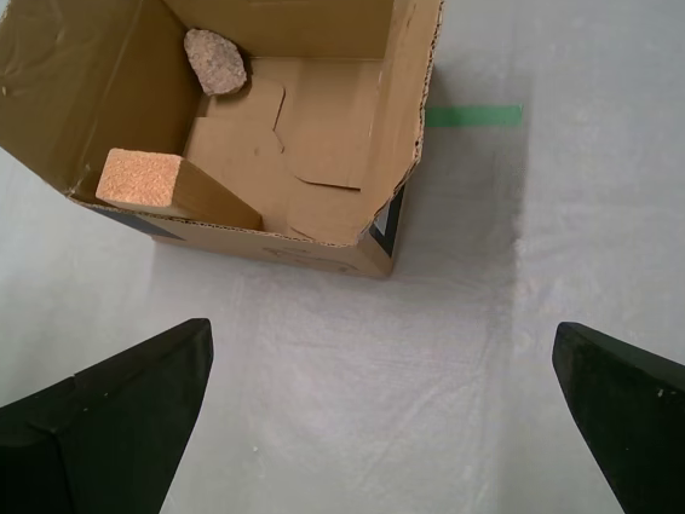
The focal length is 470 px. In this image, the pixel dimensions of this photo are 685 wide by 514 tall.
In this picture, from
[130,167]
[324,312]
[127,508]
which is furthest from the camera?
[324,312]

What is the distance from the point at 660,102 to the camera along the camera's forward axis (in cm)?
34.8

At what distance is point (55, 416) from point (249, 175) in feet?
1.251

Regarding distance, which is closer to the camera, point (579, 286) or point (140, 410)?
point (140, 410)

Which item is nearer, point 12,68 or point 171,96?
point 12,68

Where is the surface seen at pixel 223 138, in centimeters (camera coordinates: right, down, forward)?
(-11.4, -11.3, 44.7)

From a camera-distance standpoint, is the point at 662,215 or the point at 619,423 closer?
the point at 619,423

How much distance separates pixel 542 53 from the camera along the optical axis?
38.2 cm

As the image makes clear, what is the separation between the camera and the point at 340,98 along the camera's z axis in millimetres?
422

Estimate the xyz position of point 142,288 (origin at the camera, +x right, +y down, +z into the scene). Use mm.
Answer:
(-187, 29, 437)

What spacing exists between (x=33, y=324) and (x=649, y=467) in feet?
1.729

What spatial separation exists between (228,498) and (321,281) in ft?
0.608

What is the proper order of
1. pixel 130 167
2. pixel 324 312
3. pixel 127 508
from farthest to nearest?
1. pixel 324 312
2. pixel 130 167
3. pixel 127 508

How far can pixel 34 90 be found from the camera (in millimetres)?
326

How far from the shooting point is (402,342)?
35.7 cm

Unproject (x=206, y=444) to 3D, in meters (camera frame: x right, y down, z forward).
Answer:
(-0.111, 0.153, 0.381)

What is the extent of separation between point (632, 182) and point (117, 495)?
37.5 centimetres

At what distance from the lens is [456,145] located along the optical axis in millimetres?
383

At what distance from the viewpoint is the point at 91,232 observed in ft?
1.546

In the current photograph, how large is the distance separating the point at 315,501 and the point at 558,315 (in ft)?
0.733

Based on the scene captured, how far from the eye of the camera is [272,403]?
0.374 metres

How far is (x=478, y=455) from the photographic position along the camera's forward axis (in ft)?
1.062

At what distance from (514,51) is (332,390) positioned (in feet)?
1.036
